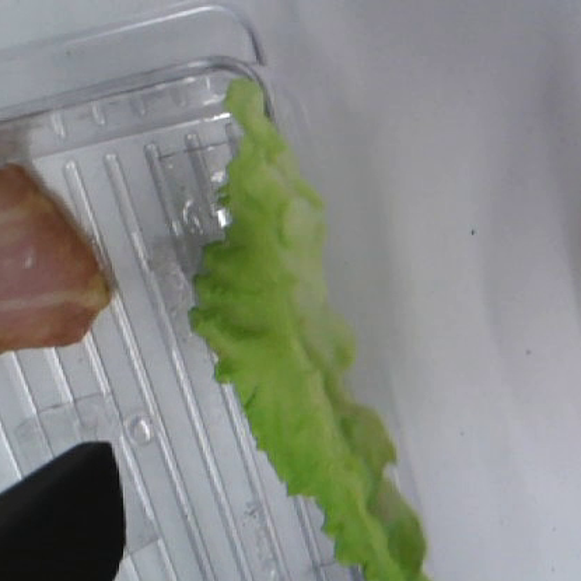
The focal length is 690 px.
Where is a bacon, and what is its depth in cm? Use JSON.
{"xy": [23, 283], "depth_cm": 19.0}
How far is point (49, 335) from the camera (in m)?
0.19
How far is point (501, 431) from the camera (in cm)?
21.4
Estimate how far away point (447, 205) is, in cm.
19.9
